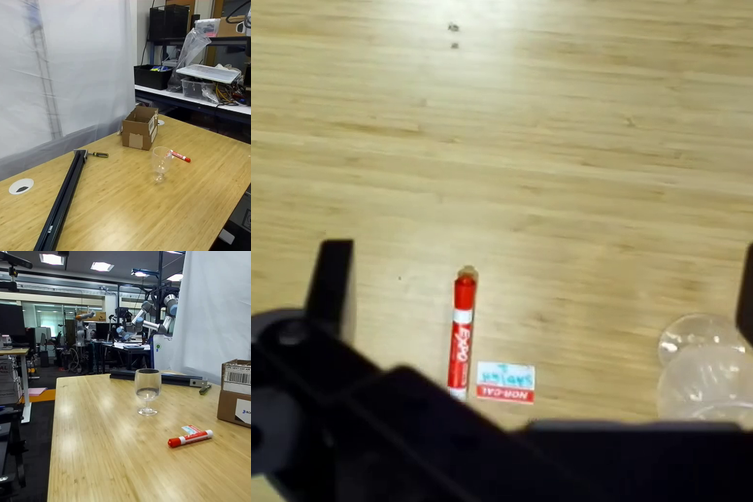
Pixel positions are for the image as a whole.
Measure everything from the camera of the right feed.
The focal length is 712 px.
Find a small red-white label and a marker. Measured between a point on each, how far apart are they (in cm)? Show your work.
Small red-white label: at (506, 383), depth ≈ 63.8 cm
Marker: at (462, 342), depth ≈ 61.4 cm
Offset in the image plane ≈ 5.8 cm
Depth offset = 63.8 − 61.4 = 2.4 cm
Straight-line distance = √(offset in the image plane² + depth offset²) = √(5.8² + 2.4²) = 6.3 cm
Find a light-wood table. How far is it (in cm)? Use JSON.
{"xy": [477, 148], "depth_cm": 58.0}
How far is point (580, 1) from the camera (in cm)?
52.9
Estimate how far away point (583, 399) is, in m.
0.626
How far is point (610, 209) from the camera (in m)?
0.570
